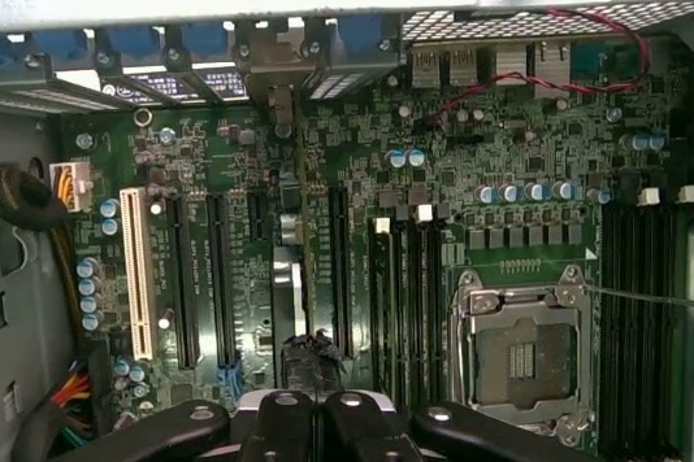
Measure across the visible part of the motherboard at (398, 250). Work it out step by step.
Actual size ≈ 31.0 cm
Endpoints: (78, 256), (673, 246)
Size in pixels = √((673 − 78)² + (256 − 246)²) = 595 px
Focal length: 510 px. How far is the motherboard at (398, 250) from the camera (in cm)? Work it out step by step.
Depth = focal length × actual size / size in pixels = 510 × 31.0 / 595 = 26.6 cm
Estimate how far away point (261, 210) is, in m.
0.259
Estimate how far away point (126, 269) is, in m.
0.263
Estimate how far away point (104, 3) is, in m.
0.106
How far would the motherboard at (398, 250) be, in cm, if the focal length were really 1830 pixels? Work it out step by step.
Depth = focal length × actual size / size in pixels = 1830 × 31.0 / 595 = 95.3 cm
